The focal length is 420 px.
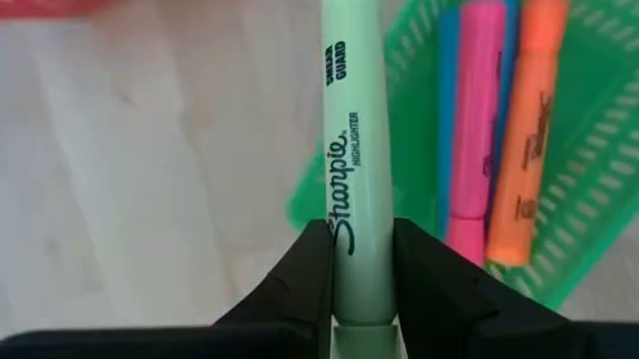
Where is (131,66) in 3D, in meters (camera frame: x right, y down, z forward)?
(-0.111, -0.067, 0.243)

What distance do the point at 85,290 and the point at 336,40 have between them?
10.23 inches

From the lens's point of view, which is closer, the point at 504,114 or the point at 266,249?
the point at 504,114

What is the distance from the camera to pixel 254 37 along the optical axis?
0.734ft

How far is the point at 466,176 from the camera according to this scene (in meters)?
0.18

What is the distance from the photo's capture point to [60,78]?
10.02 inches

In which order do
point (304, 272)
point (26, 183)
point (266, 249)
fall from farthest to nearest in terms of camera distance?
point (26, 183) > point (266, 249) > point (304, 272)

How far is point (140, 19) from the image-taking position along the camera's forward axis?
236 millimetres

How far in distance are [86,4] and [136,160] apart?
0.09 m

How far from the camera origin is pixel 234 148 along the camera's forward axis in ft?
0.78

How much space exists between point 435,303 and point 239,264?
0.636ft

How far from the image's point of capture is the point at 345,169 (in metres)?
0.10

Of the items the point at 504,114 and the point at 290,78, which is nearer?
the point at 504,114

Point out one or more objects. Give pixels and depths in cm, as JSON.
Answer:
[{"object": "pale green highlighter", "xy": [353, 148], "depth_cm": 9.8}]

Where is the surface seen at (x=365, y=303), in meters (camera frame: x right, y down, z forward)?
(0.010, 0.026, 0.090)

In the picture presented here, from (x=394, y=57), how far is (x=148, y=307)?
21.6 centimetres

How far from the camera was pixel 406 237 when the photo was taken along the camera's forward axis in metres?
0.09

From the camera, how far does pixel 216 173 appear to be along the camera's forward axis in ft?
0.80
